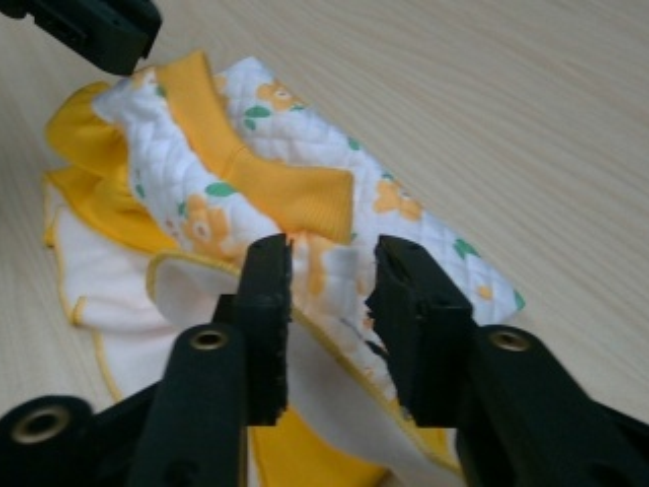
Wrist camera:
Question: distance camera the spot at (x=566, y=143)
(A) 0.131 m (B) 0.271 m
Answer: B

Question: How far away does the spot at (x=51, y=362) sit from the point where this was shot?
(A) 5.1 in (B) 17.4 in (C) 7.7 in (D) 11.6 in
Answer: C

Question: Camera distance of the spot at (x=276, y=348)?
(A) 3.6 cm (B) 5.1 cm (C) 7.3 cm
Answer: C

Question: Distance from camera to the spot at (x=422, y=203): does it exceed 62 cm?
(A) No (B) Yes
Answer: A

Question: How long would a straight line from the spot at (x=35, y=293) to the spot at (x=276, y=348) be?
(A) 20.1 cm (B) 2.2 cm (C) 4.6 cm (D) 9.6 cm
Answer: A

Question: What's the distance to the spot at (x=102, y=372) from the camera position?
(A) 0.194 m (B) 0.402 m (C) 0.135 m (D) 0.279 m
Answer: A

